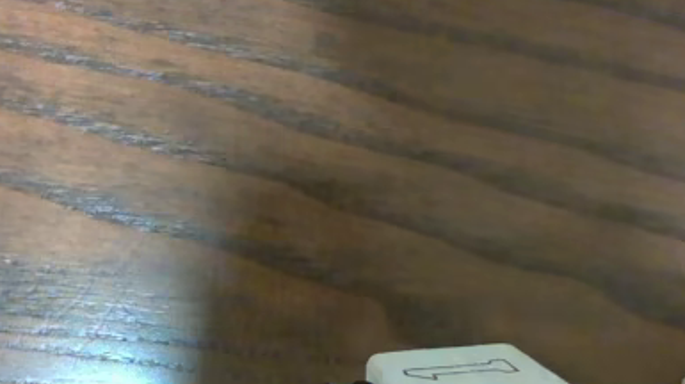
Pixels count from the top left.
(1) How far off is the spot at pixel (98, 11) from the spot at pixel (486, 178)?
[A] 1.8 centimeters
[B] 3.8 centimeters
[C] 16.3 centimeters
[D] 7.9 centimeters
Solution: [D]
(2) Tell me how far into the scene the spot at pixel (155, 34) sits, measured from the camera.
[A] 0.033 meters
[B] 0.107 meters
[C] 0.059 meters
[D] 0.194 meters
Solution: [B]
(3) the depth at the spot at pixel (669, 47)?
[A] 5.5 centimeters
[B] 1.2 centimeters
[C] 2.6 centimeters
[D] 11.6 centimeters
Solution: [D]
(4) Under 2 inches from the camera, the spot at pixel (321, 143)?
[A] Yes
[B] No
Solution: [B]
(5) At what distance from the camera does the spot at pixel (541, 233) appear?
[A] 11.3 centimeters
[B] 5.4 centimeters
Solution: [A]
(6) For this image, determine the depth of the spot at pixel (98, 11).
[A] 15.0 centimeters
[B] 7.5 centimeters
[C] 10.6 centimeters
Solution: [C]
